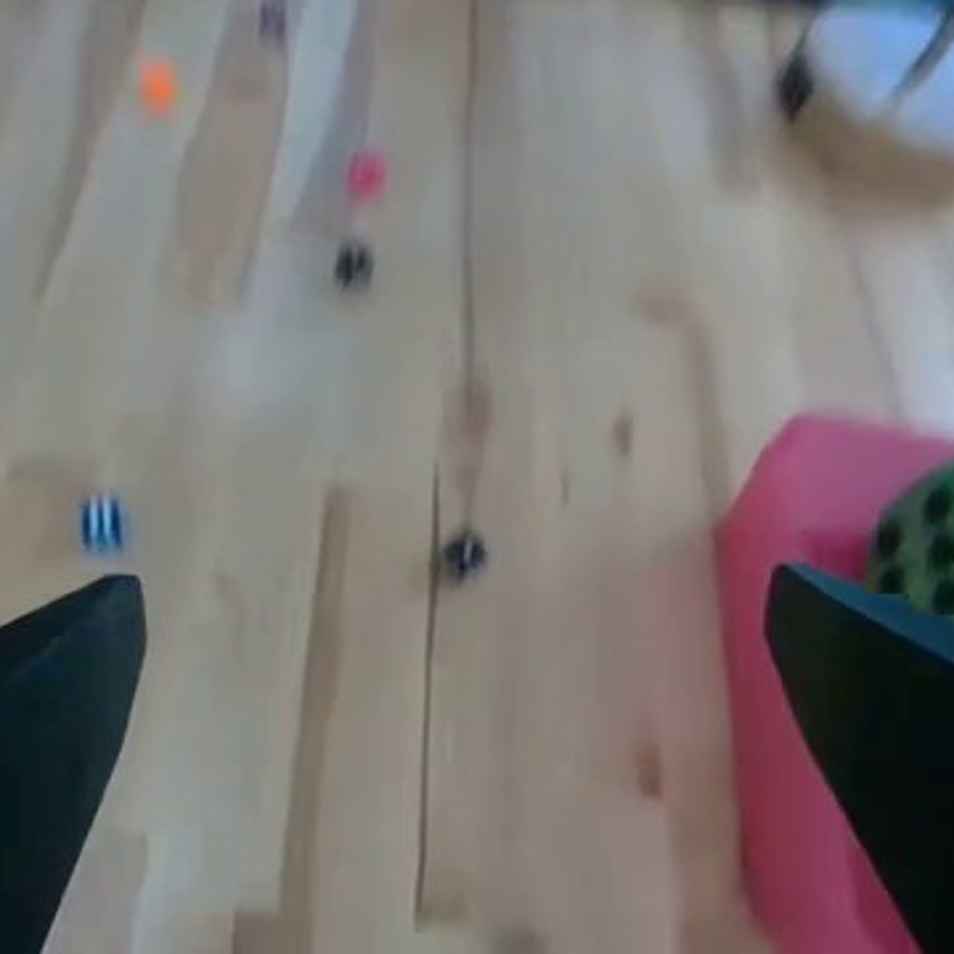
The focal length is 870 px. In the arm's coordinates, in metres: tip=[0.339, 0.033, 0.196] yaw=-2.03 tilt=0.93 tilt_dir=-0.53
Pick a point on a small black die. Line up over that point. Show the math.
Small black die: pixel (356, 266)
Spot straight below the gripper: (369, 864)
Gap right in the picture ≈ -0.011 m
Gap up in the picture ≈ 0.251 m
Picture right, in the arm's axes = (cos(yaw), sin(yaw)) = (cos(-2.03), sin(-2.03)) = (-0.443, -0.896)
Picture up, in the arm's axes = (-sin(yaw), cos(yaw)) = (0.896, -0.443)
Move = gap right × picture right + gap up × picture up = -0.011 × (-0.443, -0.896) + 0.251 × (0.896, -0.443) = (0.230, -0.101) m
Goal = tip + move = (0.339, 0.033) + (0.230, -0.101) = (0.569, -0.068) m
Length of the move = √(0.230² + (-0.101)²) = 0.251 m
Lined up before the move (within 0.02 m)? 0.251 ≥ 0.02, so no
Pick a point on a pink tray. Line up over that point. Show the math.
Pink tray: pixel (838, 465)
Spot straight below the gripper: (369, 864)
Gap right in the picture ≈ 0.178 m
Gap up in the picture ≈ 0.139 m
Picture right, in the arm's axes = (cos(yaw), sin(yaw)) = (cos(-2.03), sin(-2.03)) = (-0.443, -0.896)
Picture up, in the arm's axes = (-sin(yaw), cos(yaw)) = (0.896, -0.443)
Move = gap right × picture right + gap up × picture up = 0.178 × (-0.443, -0.896) + 0.139 × (0.896, -0.443) = (0.046, -0.221) m
Goal = tip + move = (0.339, 0.033) + (0.046, -0.221) = (0.385, -0.188) m
Length of the move = √(0.046² + (-0.221)²) = 0.226 m
Lined up before the move (within 0.02 m)? 0.226 ≥ 0.02, so no
